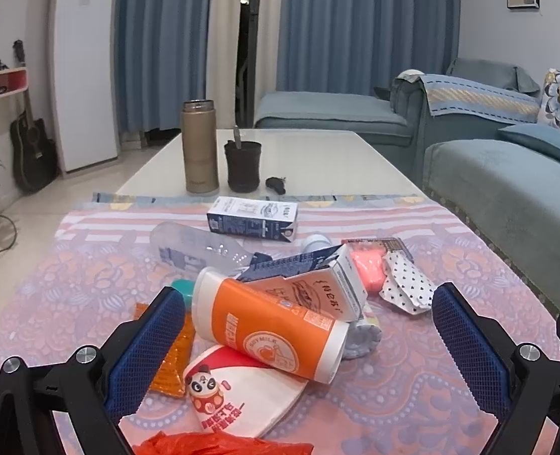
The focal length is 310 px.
What's the distance between the spot at pixel <495, 103> and the spot at pixel <201, 31>, in centimeters? No need to be exact. Looks like 206 cm.
distance camera the spot at pixel <135, 138>
[centimeters] No need to be exact. That's 238 cm.
Let me know how far beyond the spot at pixel <434, 422> the spot at pixel <201, 31> sits along the viewing direction. [centimeters] No need to be exact. The spot at pixel <201, 31> is 177 cm farther back.
Depth-wise, how much farther is the spot at pixel <495, 103> than the spot at pixel <139, 262>, in centimeters? No need to be exact. It's 65 cm farther away.
